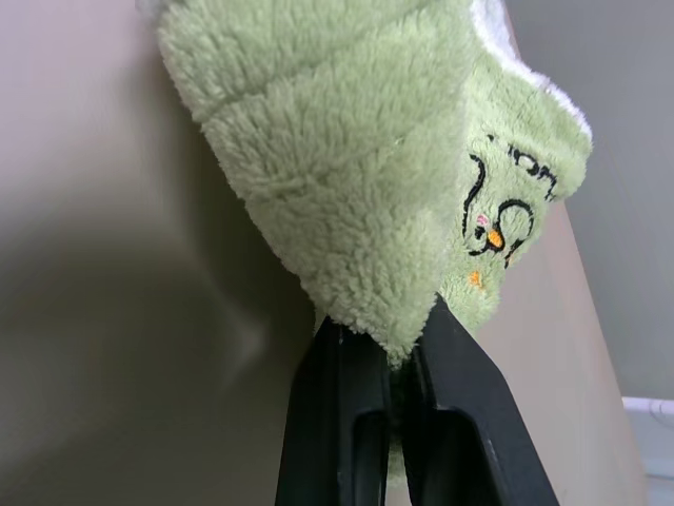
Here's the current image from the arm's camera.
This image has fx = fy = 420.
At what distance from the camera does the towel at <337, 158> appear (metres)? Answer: 0.058 meters
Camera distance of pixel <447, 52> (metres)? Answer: 0.064 meters
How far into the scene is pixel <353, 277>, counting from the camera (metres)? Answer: 0.065 meters
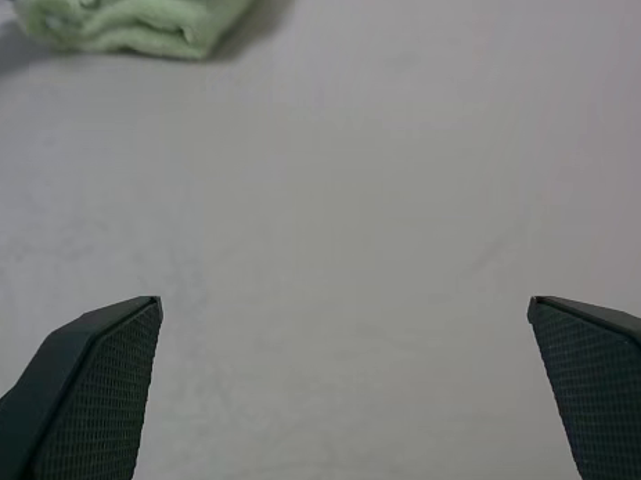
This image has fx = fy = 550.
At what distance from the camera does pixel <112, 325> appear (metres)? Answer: 0.080 meters
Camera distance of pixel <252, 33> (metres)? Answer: 0.356 meters
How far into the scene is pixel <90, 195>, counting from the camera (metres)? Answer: 0.264 meters
